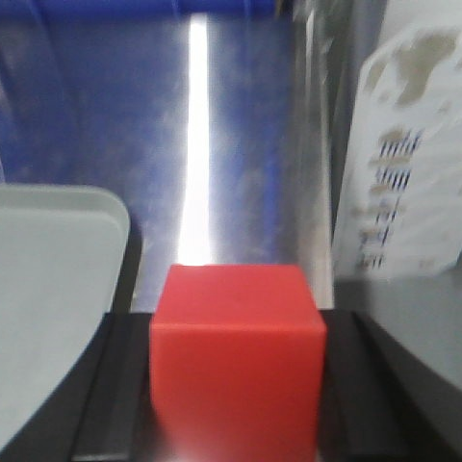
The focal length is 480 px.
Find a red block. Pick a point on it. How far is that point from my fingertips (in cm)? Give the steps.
Where the fingertips would meet: pixel (233, 334), depth ≈ 12.0 cm
Red block: pixel (238, 346), depth ≈ 8.0 cm
Ahead = object depth - fingertip depth = 8.0 - 12.0 = -4.0 cm
Right of the fingertips ≈ 0.1 cm
Down from the fingertips ≈ -0.8 cm
Straight-line distance = √(ahead² + right² + down²) = √((-4.0)² + 0.1² + (-0.8)²) = 4.1 cm
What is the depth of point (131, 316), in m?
0.101
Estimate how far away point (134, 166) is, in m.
0.333
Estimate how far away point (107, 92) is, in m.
0.375
